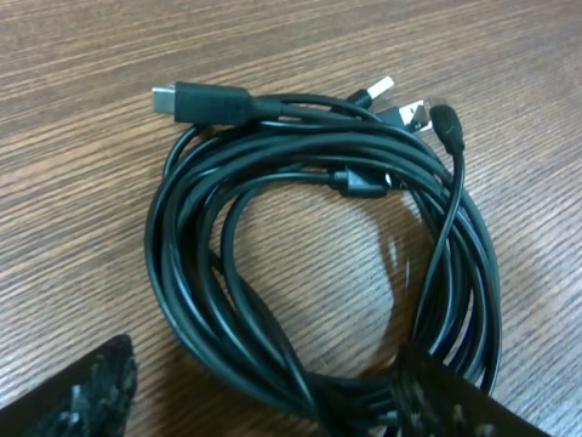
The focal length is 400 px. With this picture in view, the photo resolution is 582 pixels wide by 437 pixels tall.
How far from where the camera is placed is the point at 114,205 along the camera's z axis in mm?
124

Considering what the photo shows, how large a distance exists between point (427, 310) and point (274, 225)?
60mm

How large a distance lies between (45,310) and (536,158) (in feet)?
0.68

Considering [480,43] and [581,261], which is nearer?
[581,261]

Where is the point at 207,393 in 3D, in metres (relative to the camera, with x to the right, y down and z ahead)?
(-0.024, 0.051, 0.112)

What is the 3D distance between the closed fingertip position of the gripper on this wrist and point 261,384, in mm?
12

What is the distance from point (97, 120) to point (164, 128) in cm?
2.3

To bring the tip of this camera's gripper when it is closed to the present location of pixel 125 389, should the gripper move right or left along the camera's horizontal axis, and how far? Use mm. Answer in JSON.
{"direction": "left", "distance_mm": 32}

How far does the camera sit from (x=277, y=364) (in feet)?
0.33

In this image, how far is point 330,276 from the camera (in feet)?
0.45

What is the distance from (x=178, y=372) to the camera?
0.11 metres

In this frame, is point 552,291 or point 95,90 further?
point 552,291

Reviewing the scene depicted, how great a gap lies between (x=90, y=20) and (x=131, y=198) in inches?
3.06

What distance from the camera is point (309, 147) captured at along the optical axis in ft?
0.44

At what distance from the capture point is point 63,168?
12.4cm

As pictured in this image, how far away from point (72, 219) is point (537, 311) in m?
0.17

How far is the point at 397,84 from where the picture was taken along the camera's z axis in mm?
180

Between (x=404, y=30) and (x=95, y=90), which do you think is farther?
(x=404, y=30)

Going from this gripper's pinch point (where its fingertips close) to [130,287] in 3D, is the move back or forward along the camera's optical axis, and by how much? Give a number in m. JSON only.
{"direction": "forward", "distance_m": 0.021}

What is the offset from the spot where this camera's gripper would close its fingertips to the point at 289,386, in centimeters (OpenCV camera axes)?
(0.6, 0.9, 0.5)

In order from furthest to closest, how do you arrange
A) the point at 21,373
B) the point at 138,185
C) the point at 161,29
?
the point at 161,29 → the point at 138,185 → the point at 21,373

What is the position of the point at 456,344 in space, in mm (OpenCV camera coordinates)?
(55, 42, 134)

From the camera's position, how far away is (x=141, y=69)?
14.5 cm

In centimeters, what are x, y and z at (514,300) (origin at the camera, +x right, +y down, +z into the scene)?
(8.5, 3.1, 15.4)

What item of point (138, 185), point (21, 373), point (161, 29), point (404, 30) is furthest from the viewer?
point (404, 30)

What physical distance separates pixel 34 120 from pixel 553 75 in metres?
0.25

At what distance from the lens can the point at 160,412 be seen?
0.350 feet
